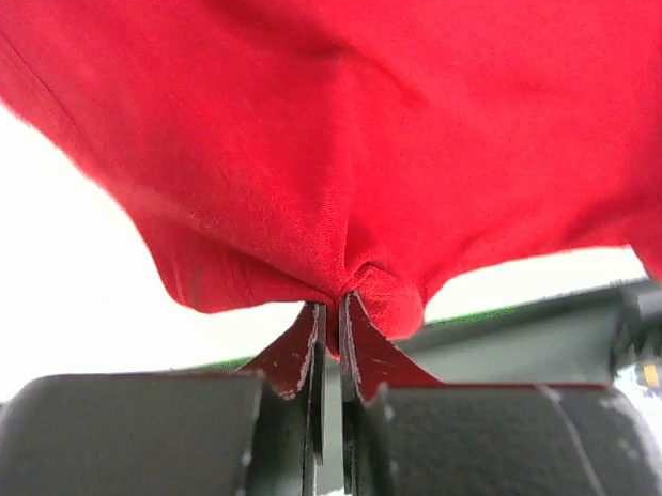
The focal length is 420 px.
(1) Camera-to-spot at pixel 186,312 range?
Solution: 22.2 centimetres
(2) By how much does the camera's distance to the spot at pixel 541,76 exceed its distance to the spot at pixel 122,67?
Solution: 7.0 centimetres
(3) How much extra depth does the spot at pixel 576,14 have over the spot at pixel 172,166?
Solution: 4.3 centimetres
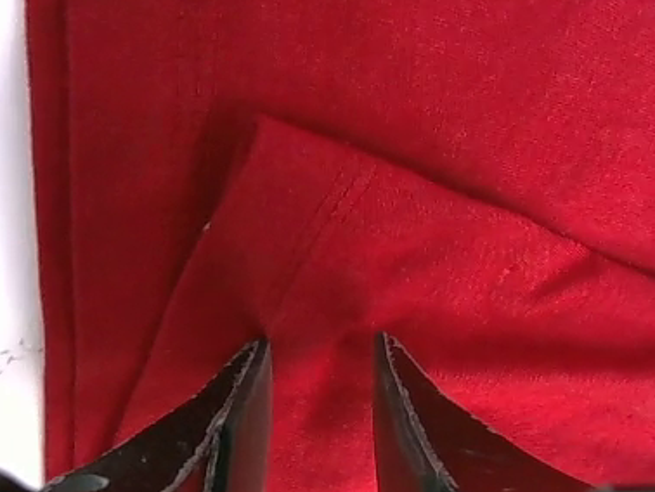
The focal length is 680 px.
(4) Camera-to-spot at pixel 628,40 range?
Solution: 14.7 centimetres
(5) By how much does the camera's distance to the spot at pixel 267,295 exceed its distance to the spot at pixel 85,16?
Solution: 3.4 centimetres
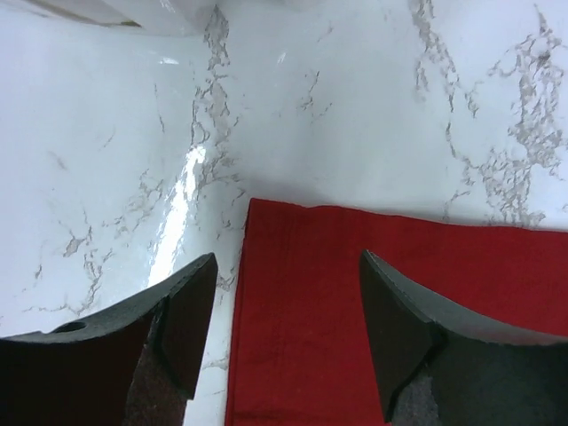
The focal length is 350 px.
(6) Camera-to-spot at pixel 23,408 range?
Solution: 4.7 centimetres
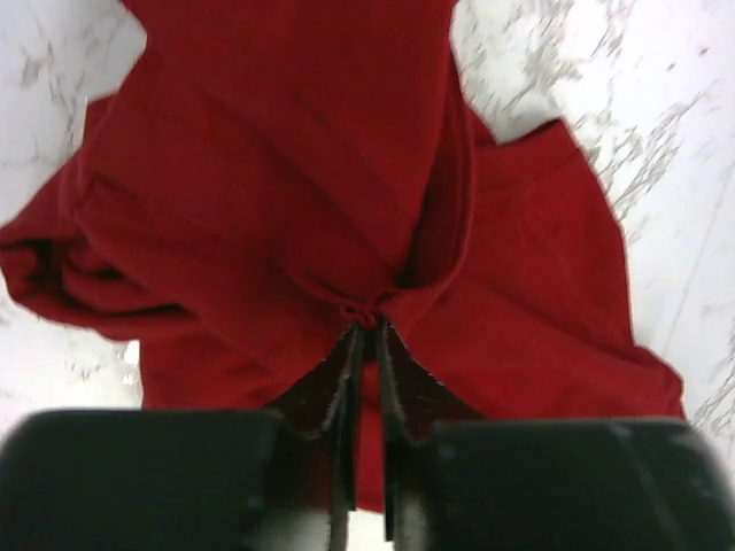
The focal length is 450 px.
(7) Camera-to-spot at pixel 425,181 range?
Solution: 16.0 centimetres
